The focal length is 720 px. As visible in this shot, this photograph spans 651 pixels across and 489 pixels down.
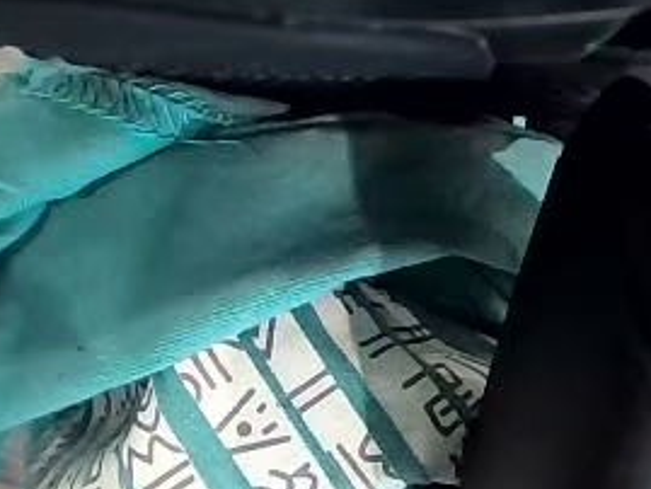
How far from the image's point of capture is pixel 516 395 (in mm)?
65

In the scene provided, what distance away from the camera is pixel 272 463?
0.09 meters

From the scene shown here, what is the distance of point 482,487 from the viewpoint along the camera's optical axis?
0.230 feet

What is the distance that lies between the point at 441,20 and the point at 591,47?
1.4 cm

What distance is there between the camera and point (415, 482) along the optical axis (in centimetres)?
8.9

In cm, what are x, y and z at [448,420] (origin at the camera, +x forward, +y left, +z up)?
(8.8, -1.5, -2.2)

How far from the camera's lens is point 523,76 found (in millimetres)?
76

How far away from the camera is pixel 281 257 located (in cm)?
9.5

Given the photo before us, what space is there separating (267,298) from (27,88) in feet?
0.15

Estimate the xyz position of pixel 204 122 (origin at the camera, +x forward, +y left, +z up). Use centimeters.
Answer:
(10.3, 1.6, 1.7)

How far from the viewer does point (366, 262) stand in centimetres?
9.1

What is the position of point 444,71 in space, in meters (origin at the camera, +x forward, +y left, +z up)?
(0.063, -0.011, 0.015)

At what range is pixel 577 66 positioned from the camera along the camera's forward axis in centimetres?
6.9

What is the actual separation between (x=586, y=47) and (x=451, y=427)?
0.05 metres

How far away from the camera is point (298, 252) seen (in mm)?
94
